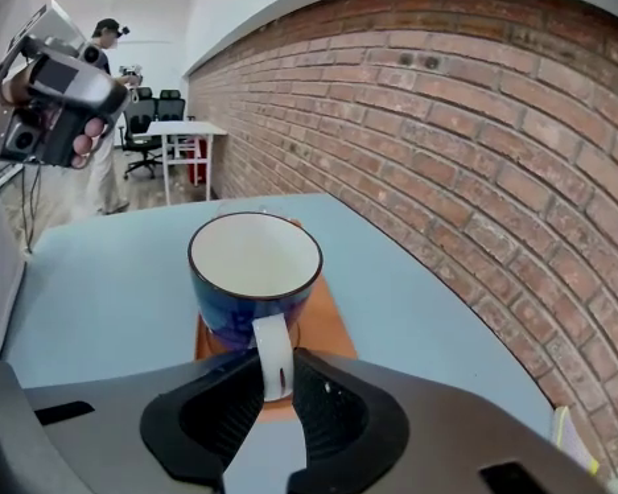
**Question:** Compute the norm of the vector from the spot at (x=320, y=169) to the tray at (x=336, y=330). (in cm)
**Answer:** 61.8 cm.

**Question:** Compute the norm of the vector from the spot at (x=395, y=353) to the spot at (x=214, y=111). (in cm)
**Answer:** 224.7 cm.

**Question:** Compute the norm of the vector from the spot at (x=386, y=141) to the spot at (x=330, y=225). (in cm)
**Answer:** 26.5 cm.

